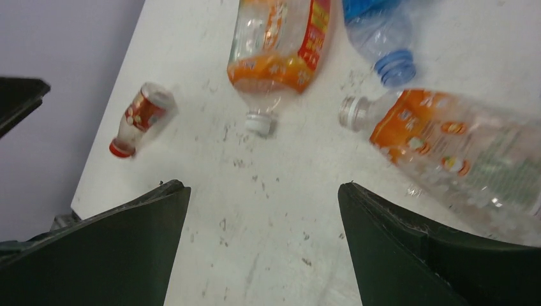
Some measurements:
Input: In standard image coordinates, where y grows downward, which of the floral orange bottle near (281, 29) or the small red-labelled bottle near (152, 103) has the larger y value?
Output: the small red-labelled bottle
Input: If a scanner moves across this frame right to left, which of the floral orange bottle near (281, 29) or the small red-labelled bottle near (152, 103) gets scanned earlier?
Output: the floral orange bottle
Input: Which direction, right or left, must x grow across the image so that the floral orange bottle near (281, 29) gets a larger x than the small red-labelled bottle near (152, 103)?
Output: right
